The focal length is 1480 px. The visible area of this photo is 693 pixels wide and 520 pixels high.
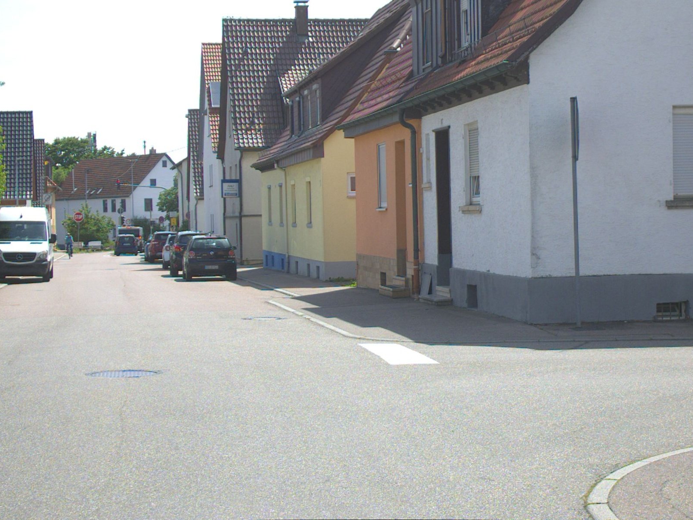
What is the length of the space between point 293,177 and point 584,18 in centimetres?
3041

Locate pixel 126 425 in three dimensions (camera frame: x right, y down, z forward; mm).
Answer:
(-1705, 1270, 11514)

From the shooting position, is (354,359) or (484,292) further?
(484,292)

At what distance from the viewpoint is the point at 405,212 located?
103ft

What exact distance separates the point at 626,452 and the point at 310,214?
1475 inches

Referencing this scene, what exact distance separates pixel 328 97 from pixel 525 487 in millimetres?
37857

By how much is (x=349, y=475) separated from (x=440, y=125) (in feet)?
62.1

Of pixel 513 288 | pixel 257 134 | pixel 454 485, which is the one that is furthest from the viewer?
pixel 257 134

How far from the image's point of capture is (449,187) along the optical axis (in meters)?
27.4

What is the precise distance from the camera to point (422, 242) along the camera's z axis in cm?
2954

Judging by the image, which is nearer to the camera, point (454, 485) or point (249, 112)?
point (454, 485)

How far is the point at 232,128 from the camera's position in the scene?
78882 mm

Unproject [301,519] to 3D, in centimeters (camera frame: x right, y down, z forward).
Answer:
(-24, 139, 799)

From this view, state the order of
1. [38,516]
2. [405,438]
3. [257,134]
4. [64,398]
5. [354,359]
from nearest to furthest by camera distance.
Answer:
[38,516] < [405,438] < [64,398] < [354,359] < [257,134]

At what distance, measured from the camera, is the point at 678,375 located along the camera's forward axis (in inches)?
578

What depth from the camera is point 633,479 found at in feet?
30.5

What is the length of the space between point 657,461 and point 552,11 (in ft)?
45.7

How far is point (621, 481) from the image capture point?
9.18 meters

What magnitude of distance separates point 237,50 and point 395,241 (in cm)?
3855

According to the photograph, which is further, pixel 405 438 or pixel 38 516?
pixel 405 438

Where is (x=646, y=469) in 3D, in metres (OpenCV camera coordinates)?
(1.95, 1.35, 9.62)

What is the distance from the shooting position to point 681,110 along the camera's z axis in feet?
70.7

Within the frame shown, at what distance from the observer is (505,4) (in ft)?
84.9
